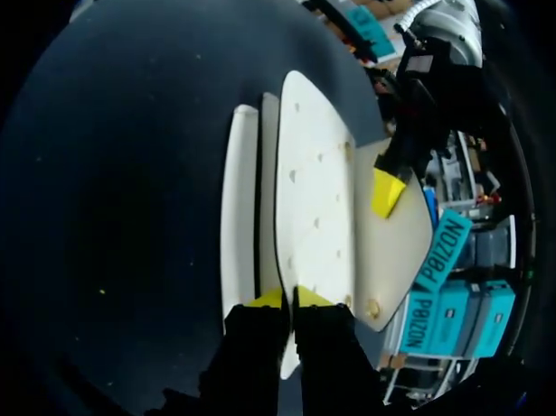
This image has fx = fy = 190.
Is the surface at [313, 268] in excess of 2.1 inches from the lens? Yes
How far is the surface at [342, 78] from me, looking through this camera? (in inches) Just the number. 12.7
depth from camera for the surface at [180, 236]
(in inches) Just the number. 4.4
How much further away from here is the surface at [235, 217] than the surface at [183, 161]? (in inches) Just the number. 0.8
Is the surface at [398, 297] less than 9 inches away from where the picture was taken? Yes
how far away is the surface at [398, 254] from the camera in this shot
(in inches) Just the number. 5.3
